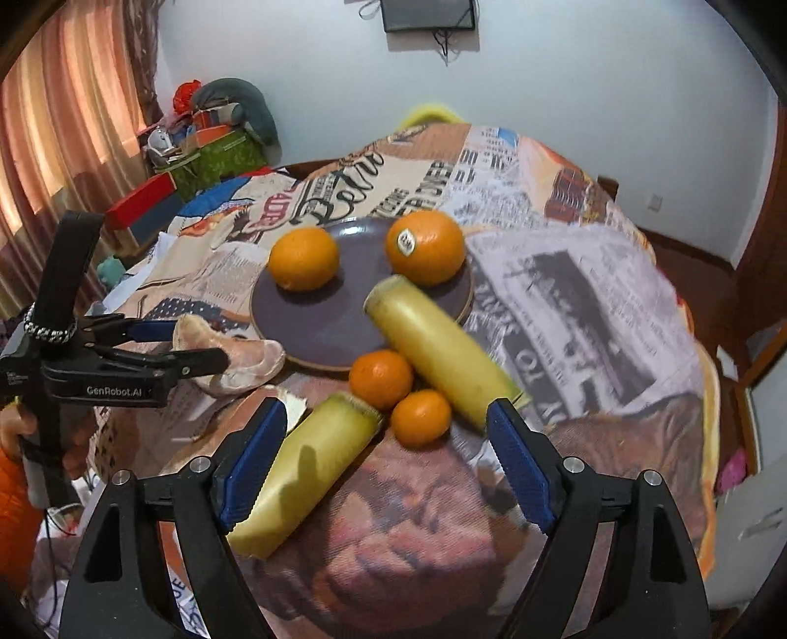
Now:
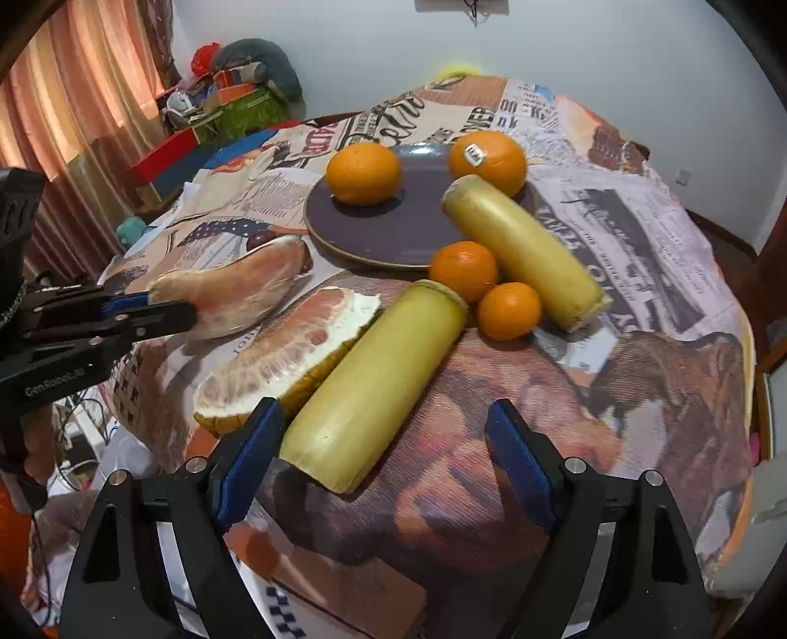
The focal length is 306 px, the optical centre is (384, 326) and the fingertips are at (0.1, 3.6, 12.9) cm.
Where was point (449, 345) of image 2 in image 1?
[360, 451]
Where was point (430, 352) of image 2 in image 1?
[339, 460]
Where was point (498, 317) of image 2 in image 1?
[408, 425]
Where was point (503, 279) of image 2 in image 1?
[417, 385]
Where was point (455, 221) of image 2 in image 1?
[376, 325]
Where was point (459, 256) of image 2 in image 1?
[372, 369]
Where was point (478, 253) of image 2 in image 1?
[391, 365]
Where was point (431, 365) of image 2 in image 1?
[342, 469]
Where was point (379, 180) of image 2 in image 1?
[316, 268]
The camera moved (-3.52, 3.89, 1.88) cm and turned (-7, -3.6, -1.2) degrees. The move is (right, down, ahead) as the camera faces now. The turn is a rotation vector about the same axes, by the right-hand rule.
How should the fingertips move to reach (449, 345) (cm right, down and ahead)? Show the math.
Match in image 1: (360, 451)
Lens distortion: small
Corrected for the turn = (360, 451) rotated by (7, 3.6, 1.2) degrees = (378, 409)
Parallax in x = 378 - 449 = -71 px
Pixels from centre = 378 - 384 = -6 px
Depth = (focal length * move right - pixels from centre * move ahead) / parallax = (306 * (-3.52) - (-6) * 1.88) / (-71) = (-1077.12 - (-11.28)) / (-71) = -1065.84 / (-71) = 15.0 cm
Right of the camera = (x - centre x) * depth / focal length = (449 - 384) * 15.0 / 306 = 3.2 cm
Down from the camera = (y - centre y) * depth / focal length = (345 - 326) * 15.0 / 306 = 0.9 cm
From the fingertips = (right, down, depth) - fingertips = (3.2, 0.9, 15.0) - (0.1, 3.6, 12.9) = (3.1, -2.7, 2.1) cm
Would the fingertips close on that exact spot? no
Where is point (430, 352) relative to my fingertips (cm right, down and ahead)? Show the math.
Match in image 1: (339, 460)
Lens distortion: small
Corrected for the turn = (339, 460) rotated by (7, 3.6, 1.2) degrees = (358, 416)
Parallax in x = 358 - 430 = -72 px
Pixels from centre = 358 - 384 = -26 px
Depth = (focal length * move right - pixels from centre * move ahead) / parallax = (306 * (-3.52) - (-26) * 1.88) / (-72) = (-1077.12 - (-48.88)) / (-72) = -1028.24 / (-72) = 14.3 cm
Right of the camera = (x - centre x) * depth / focal length = (430 - 384) * 14.3 / 306 = 2.1 cm
Down from the camera = (y - centre y) * depth / focal length = (352 - 326) * 14.3 / 306 = 1.2 cm
From the fingertips = (right, down, depth) - fingertips = (2.1, 1.2, 14.3) - (0.1, 3.6, 12.9) = (2.0, -2.4, 1.4) cm
Would the fingertips close on that exact spot? no
